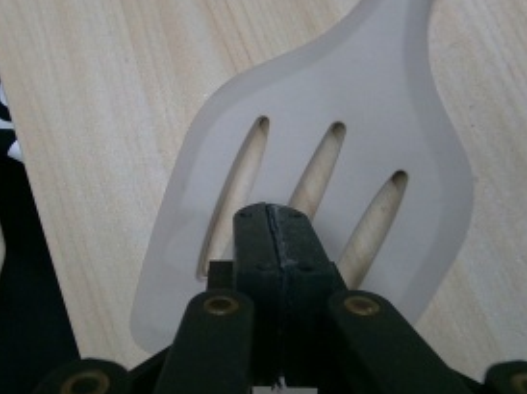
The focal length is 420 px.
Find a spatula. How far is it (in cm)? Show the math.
Location: (322, 135)
Opposite edges: (171, 178), (458, 144)
Size in the image = √((458 - 171)² + (178 - 144)²) = 289 px
Actual size ≈ 7.7 cm
Distance = focal length × actual size / size in the image = 420 × 7.7 / 289 = 11.2 cm
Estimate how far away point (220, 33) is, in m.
0.124
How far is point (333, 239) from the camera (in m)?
0.094
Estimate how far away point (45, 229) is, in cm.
12.9
